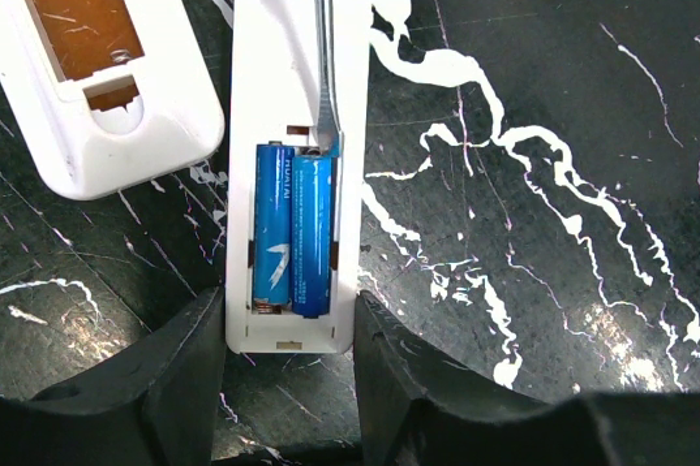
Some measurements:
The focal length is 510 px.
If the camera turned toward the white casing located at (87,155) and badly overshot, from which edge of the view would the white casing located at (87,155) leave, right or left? right
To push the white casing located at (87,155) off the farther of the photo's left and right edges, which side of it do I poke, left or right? left
